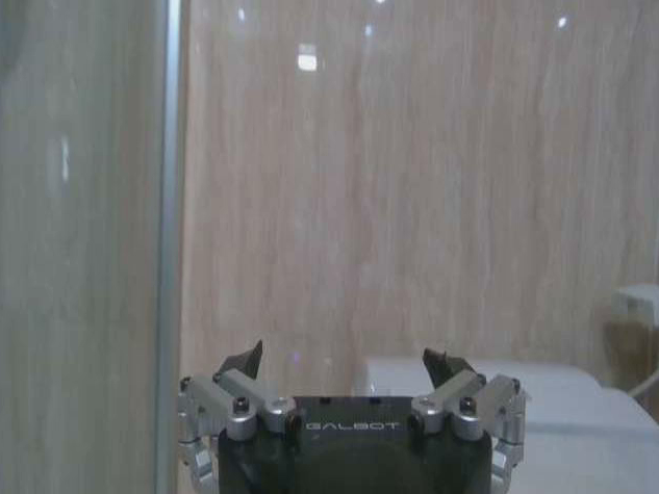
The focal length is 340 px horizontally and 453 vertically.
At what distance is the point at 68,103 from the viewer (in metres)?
0.680

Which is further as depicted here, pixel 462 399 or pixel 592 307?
pixel 592 307

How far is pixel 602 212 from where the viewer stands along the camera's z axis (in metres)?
0.746

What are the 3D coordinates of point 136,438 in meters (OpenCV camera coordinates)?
(-0.375, 0.280, 0.652)

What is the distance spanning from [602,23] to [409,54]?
433 mm

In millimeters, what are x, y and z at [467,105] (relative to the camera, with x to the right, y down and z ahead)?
(300, -230, 734)

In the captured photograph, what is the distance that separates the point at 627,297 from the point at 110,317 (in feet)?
3.375

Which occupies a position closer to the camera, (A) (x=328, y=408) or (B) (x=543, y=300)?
(A) (x=328, y=408)

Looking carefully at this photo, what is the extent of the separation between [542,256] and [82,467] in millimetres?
992

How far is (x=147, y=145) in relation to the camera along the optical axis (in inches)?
26.25

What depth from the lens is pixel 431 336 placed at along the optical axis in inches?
28.73

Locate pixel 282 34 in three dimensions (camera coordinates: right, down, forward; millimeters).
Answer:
(-102, -343, 735)

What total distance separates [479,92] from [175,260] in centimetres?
69.9

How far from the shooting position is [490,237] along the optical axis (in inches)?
28.97

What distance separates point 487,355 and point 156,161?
2.479 ft

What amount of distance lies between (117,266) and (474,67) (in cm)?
80.5

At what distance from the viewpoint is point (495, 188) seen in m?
0.736

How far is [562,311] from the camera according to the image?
743mm

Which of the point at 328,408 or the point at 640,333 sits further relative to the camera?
the point at 640,333

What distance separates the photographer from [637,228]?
74.9 centimetres

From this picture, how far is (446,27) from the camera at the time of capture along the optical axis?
73.8 centimetres
